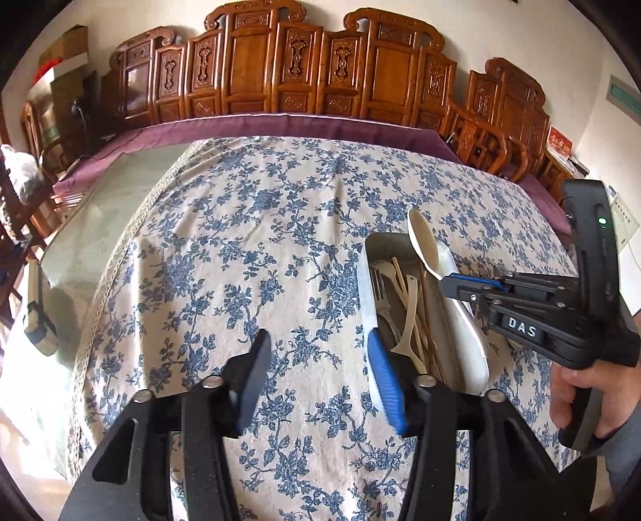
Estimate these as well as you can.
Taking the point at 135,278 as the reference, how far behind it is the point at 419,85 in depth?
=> 62.3 cm, approximately.
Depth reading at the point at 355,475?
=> It's 17.8 cm away.
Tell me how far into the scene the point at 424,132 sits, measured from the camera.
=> That's 100.6 cm.
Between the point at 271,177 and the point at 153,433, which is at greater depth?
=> That's the point at 271,177.
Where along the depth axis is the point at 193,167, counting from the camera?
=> The camera is 44.5 cm from the point at 193,167.
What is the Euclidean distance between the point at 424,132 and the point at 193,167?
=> Straight line: 108.3 cm.
